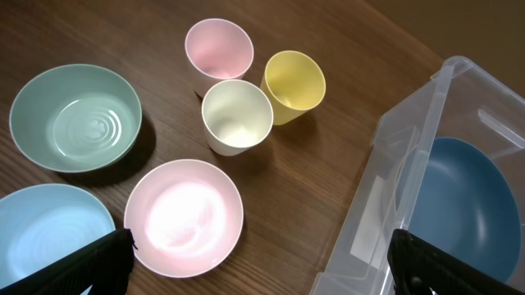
1. How far to go forward till I'm level with the yellow plastic cup @ (294, 84), in millimetres? No need to be exact.
~297 mm
2. Is the yellow plastic cup @ (294, 84) positioned to the left or right of the gripper in this frame?
Right
3. How far should the end effector advance along its axis to be level with the blue bowl @ (55, 218), in millimetres? No need to be exact.
~146 mm
